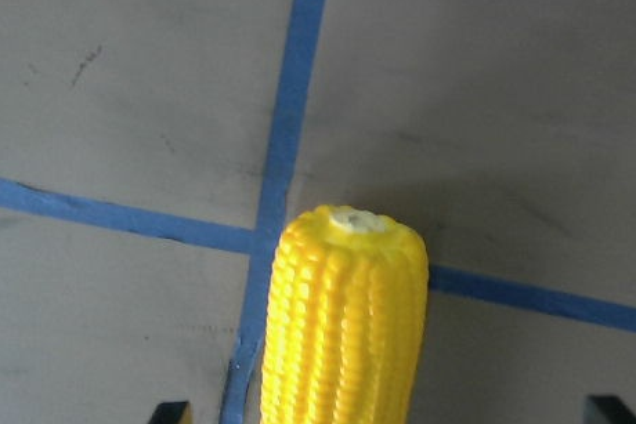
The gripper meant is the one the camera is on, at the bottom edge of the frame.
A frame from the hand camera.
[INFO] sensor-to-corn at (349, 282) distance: 19.2cm.
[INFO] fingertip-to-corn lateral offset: Left: 0.8cm.
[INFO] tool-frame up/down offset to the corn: Up: 2.5cm.
